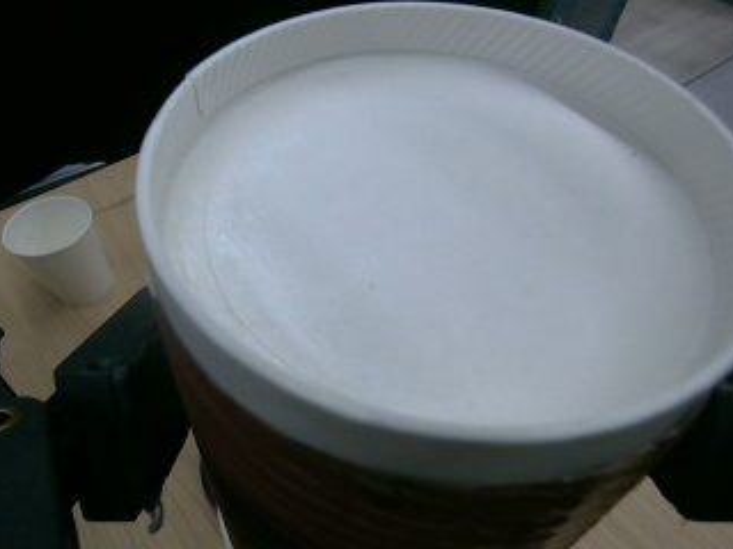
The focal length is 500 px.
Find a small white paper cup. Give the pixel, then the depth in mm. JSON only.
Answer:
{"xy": [62, 250], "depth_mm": 423}

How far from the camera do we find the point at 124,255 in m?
0.530

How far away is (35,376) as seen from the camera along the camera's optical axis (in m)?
0.437

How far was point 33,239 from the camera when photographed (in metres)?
0.456

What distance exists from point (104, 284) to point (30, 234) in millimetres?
79

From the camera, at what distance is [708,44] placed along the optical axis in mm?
2284

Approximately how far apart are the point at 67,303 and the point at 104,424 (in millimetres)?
495

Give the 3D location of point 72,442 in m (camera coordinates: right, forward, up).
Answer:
(-0.039, 0.065, -0.022)

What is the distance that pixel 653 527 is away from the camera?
388 mm

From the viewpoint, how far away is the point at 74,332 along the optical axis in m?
0.467

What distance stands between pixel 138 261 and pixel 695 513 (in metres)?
0.540

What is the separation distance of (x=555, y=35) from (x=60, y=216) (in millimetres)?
495

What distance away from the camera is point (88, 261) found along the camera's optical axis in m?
0.455

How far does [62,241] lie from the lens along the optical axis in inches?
18.73

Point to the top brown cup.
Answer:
(463, 284)

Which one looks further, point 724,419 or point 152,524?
point 152,524

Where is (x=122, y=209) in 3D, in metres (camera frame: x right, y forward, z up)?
(-0.286, 0.574, 0.077)
